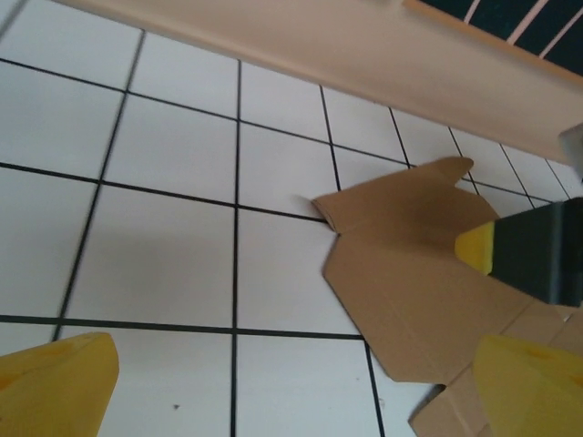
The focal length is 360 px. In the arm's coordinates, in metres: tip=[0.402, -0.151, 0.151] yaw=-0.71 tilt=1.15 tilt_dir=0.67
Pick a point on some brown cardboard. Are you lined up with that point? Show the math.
Brown cardboard: at (422, 307)
Going straight down, the gripper lands at: (192, 425)
Gap right in the picture: about 0.175 m
Gap up in the picture: about 0.098 m
Picture right, in the arm's axes = (cos(yaw), sin(yaw)) = (cos(-0.71), sin(-0.71)) = (0.758, -0.652)
Picture up, in the arm's axes = (-sin(yaw), cos(yaw)) = (0.652, 0.758)
Move = gap right * picture right + gap up * picture up = 0.175 * (0.758, -0.652) + 0.098 * (0.652, 0.758) = (0.197, -0.040) m
New position = tip + move = (0.402, -0.151) + (0.197, -0.040) = (0.599, -0.191) m
Length of the move = sqrt(0.197^2 + (-0.040)^2) = 0.201 m
Lined up (within 0.02 m)? 0.201 >= 0.02, so no
